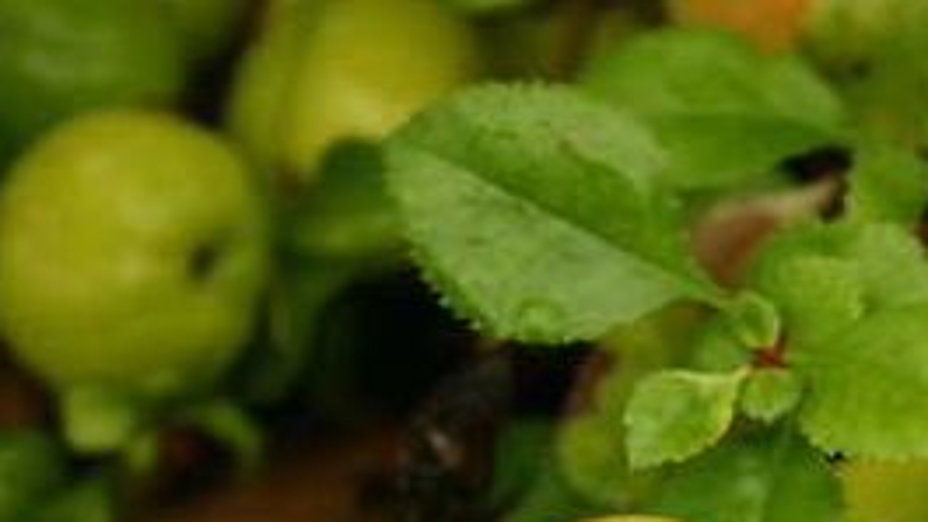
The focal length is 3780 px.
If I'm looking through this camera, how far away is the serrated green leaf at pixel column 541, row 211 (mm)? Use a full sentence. From the viewpoint of this photo, the serrated green leaf at pixel column 541, row 211 is 462 mm away.
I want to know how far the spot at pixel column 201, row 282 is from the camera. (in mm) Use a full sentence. The camera sees the spot at pixel column 201, row 282 at a depth of 540 mm.
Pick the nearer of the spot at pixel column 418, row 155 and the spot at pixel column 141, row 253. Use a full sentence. Between the spot at pixel column 418, row 155 and the spot at pixel column 141, row 253, the one that comes first in depth is the spot at pixel column 418, row 155.
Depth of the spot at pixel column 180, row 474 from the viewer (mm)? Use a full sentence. Looking through the camera, the spot at pixel column 180, row 474 is about 596 mm away.
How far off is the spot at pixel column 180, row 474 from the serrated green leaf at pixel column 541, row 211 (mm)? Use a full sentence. The spot at pixel column 180, row 474 lies at a distance from the serrated green leaf at pixel column 541, row 211 of about 149 mm.
